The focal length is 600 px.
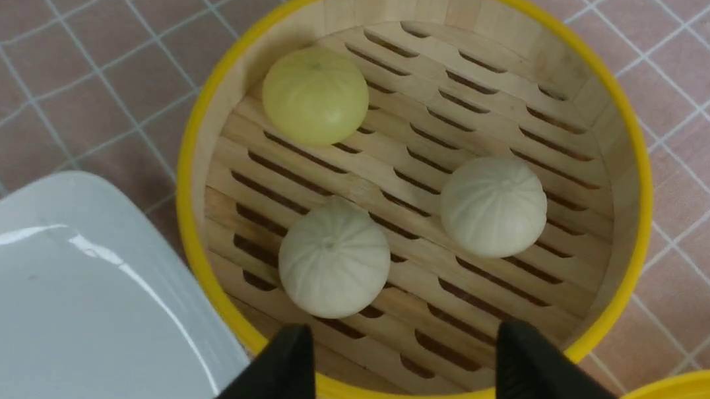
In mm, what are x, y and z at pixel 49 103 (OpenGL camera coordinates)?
(-183, 58, -370)

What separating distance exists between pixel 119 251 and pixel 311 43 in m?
0.156

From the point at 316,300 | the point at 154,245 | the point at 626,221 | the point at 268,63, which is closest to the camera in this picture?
the point at 316,300

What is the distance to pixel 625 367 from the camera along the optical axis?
0.308 metres

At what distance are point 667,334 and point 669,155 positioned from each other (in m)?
0.110

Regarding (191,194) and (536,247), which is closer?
(191,194)

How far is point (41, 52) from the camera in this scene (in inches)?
15.14

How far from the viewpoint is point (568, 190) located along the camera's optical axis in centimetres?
31.9

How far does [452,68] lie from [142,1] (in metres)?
0.209

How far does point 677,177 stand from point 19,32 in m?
0.416

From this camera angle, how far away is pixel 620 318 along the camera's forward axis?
1.045ft

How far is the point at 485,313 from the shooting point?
291 mm

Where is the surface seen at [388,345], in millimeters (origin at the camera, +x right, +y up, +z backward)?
(16, -70, -285)

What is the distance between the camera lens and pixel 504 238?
0.279m

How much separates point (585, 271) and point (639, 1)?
21.7cm

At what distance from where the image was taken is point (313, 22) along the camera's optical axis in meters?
0.337

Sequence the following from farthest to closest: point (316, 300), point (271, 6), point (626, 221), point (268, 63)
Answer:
point (271, 6) → point (268, 63) → point (626, 221) → point (316, 300)

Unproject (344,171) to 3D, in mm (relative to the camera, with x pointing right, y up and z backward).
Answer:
(-6, 16, -327)

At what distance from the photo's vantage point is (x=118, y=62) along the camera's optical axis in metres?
0.382

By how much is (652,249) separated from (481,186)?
0.126 meters

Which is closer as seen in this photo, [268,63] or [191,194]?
[191,194]

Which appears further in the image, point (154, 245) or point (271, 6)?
point (271, 6)

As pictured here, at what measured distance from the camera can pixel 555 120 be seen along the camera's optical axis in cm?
33.7
